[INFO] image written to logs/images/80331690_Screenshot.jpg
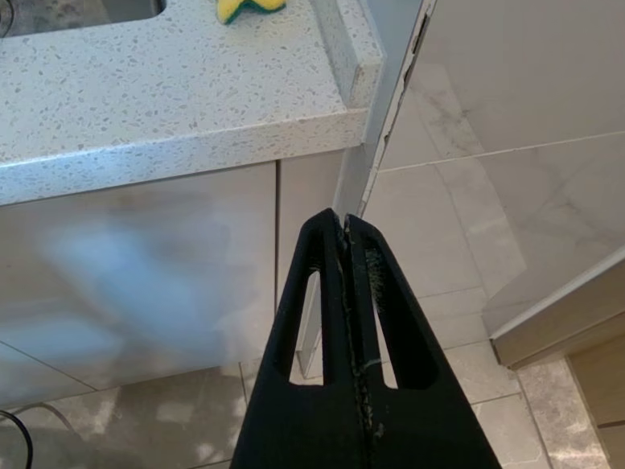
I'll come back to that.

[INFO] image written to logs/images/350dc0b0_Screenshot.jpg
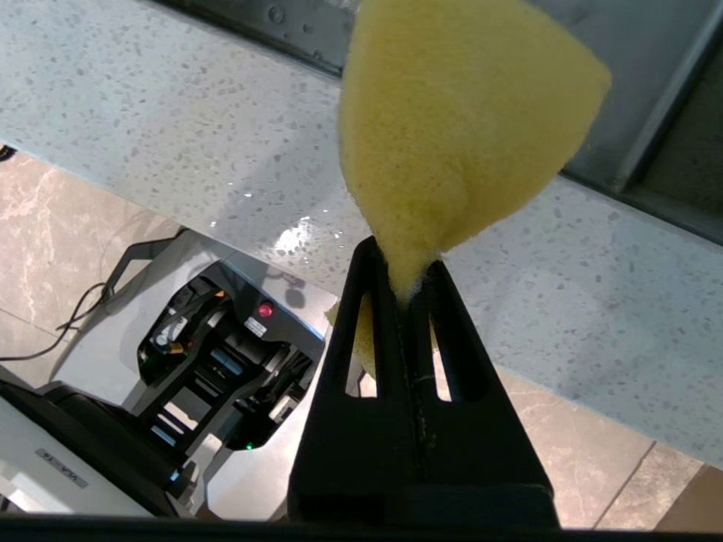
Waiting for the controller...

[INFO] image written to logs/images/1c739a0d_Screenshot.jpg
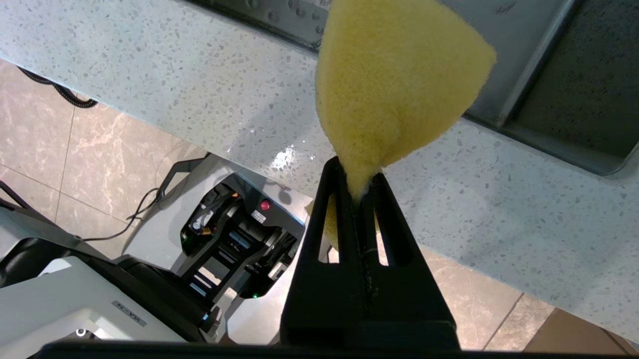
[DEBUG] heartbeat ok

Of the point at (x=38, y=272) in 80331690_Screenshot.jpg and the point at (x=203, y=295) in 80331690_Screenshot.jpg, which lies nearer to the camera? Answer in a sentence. The point at (x=38, y=272) in 80331690_Screenshot.jpg is closer to the camera.
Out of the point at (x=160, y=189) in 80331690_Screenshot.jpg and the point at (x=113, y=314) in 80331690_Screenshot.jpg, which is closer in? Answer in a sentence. The point at (x=160, y=189) in 80331690_Screenshot.jpg is closest.
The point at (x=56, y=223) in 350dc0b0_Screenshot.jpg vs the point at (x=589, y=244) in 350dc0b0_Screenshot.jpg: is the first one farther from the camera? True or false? true
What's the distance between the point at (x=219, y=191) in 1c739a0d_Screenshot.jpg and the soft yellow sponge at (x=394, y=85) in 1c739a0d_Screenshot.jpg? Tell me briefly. Roughly 96.4 cm.
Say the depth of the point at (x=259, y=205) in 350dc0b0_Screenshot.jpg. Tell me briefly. Estimated at 26.0 cm.
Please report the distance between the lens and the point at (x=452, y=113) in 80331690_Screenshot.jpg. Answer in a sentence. It's about 32.4 cm away.
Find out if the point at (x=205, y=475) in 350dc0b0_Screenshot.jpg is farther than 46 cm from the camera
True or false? true
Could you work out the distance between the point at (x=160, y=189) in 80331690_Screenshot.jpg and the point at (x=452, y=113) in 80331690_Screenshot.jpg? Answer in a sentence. That's roughly 20.3 cm.
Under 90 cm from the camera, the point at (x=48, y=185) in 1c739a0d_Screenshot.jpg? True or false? false
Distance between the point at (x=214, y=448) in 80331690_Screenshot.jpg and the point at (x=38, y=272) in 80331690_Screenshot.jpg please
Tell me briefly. Approximately 68.5 cm.
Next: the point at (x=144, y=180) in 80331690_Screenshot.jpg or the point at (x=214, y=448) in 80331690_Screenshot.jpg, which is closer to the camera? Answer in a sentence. Pretty sure it's the point at (x=144, y=180) in 80331690_Screenshot.jpg.
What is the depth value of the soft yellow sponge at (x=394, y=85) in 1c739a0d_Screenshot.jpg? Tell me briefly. Roughly 10.6 cm.
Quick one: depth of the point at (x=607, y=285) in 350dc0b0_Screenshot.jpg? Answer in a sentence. It's roughly 24.5 cm from the lens.
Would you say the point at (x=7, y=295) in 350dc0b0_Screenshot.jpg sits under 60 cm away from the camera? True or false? false
